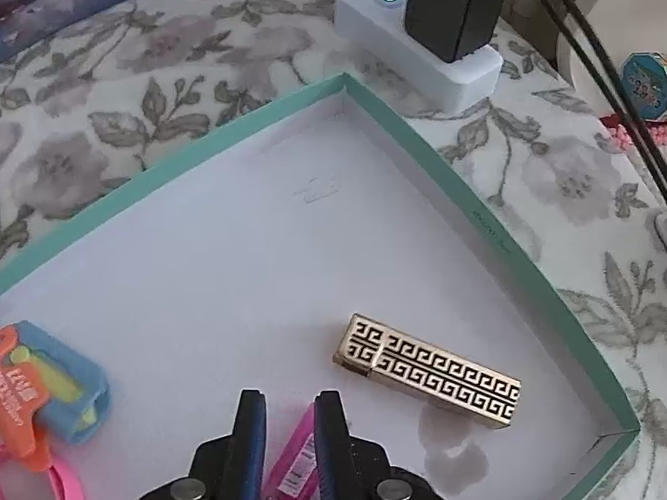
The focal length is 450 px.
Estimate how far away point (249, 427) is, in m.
0.096
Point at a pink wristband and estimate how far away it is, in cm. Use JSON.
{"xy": [65, 487], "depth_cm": 16.9}
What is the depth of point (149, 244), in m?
0.226
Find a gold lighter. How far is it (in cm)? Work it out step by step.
Location: (371, 349)
Endpoints: (419, 395), (439, 347)
Size in pixels = √((439 − 419)² + (395 − 347)²) = 52 px
True size ≈ 2.1 cm
Depth = focal length × true size ÷ size in pixels = 450 × 2.1 ÷ 52 = 18.2 cm
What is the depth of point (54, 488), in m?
0.169
